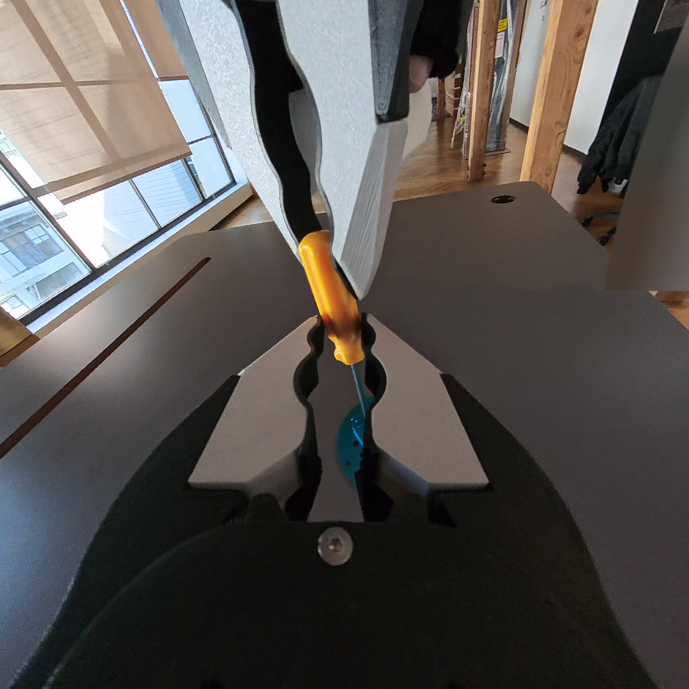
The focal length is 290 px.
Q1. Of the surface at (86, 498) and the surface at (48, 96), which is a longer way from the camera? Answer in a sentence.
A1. Measured from the camera, the farther of the surface at (86, 498) and the surface at (48, 96) is the surface at (48, 96).

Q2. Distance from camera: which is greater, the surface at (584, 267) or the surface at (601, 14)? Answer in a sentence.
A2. Given the surface at (584, 267) and the surface at (601, 14), the farther one from the lens is the surface at (601, 14).

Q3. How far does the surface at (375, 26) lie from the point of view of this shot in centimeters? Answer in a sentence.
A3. Measured from the camera, the surface at (375, 26) is 6.4 cm away.

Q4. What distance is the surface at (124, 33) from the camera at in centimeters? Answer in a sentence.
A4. The estimated depth of the surface at (124, 33) from the camera is 350.2 cm.

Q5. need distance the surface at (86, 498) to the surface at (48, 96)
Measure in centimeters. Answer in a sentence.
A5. The surface at (86, 498) and the surface at (48, 96) sit about 457.9 cm from each other.

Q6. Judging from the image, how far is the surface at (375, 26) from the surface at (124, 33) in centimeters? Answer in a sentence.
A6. In the real scene, the surface at (375, 26) and the surface at (124, 33) are separated by 571.6 cm, point to point.

